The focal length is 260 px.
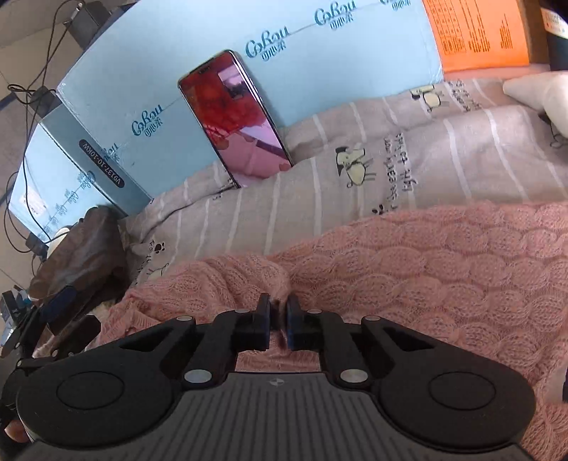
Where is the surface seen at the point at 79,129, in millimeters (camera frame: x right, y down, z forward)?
(-327, -178, 329)

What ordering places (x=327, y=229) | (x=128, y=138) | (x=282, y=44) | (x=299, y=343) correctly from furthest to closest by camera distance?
1. (x=128, y=138)
2. (x=282, y=44)
3. (x=327, y=229)
4. (x=299, y=343)

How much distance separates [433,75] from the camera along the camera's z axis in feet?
0.844

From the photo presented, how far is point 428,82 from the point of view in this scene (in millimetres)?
265

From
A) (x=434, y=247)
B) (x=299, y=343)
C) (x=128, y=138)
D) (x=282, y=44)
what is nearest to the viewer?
(x=299, y=343)

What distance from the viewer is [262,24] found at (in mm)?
218

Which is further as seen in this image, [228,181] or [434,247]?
[228,181]

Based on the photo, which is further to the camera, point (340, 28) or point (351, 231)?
point (340, 28)

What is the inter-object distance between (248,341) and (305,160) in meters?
0.208

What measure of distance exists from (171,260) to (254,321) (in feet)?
0.756

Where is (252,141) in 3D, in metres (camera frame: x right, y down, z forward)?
(-0.025, -0.105, 0.282)

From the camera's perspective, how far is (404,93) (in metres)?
0.269

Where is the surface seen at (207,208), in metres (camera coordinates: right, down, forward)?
(-0.079, -0.032, 0.306)

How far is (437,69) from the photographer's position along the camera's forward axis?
0.825ft

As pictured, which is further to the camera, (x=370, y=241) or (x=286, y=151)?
(x=286, y=151)

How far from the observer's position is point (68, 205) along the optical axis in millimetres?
413

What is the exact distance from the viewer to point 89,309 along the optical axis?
277 millimetres

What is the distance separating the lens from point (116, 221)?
0.377 meters

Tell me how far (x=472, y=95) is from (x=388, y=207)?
0.225m

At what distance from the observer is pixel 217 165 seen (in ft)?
1.063

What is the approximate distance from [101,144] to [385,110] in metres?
0.367

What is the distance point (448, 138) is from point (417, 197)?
0.064m

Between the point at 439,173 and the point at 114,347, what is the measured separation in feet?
0.742
